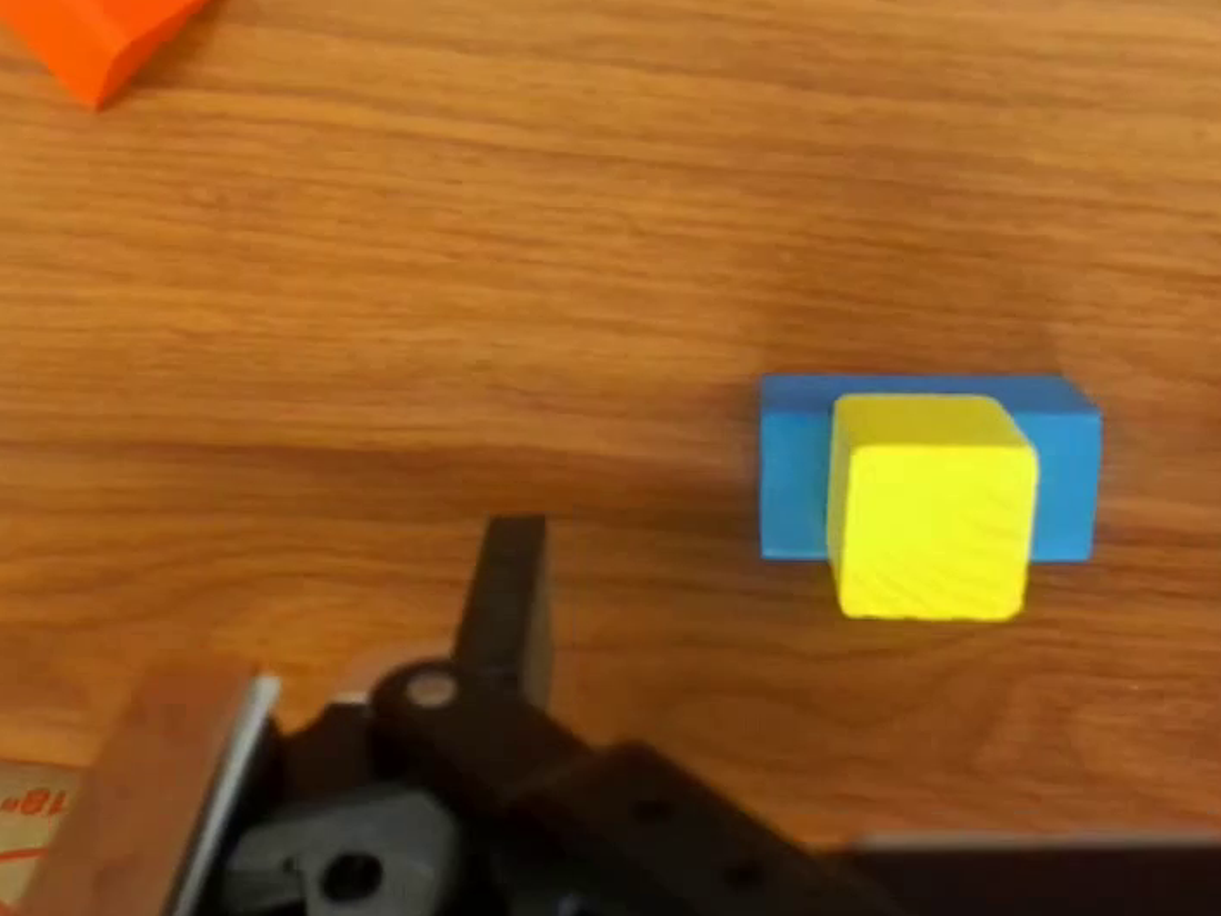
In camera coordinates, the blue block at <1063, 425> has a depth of ten inches.
